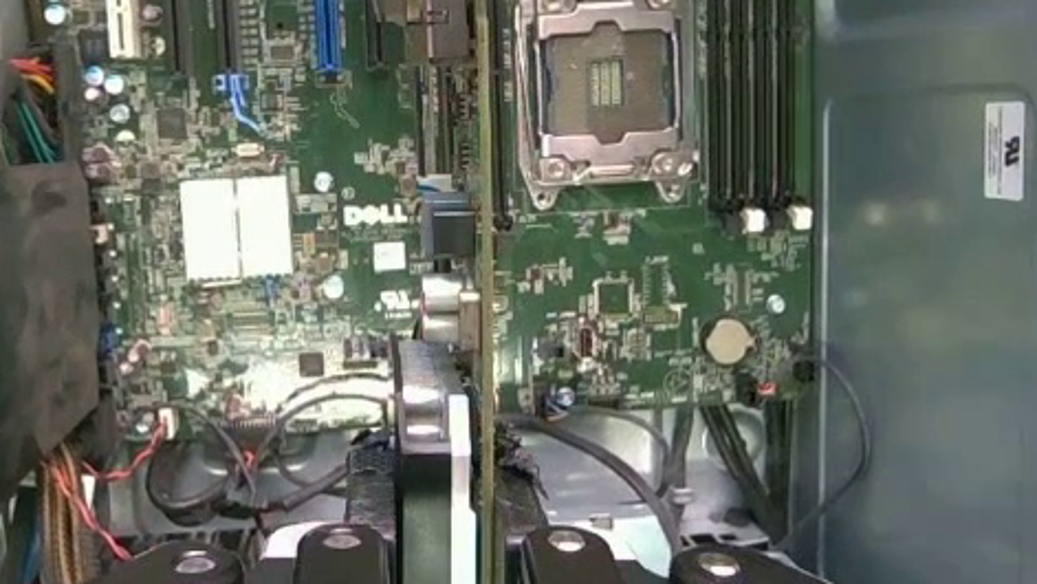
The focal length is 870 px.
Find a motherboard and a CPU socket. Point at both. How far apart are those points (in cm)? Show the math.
Motherboard: pixel (278, 159), depth ≈ 36.2 cm
CPU socket: pixel (606, 65), depth ≈ 36.3 cm
Offset across the image ≈ 14.3 cm
Depth offset = 36.3 - 36.2 = 0.1 cm
Total distance = sqrt(offset across the image^2 + depth offset^2) = sqrt(14.3^2 + 0.1^2) = 14.3 cm
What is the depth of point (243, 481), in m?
0.366
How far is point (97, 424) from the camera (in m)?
0.350
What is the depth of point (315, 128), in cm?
36.2
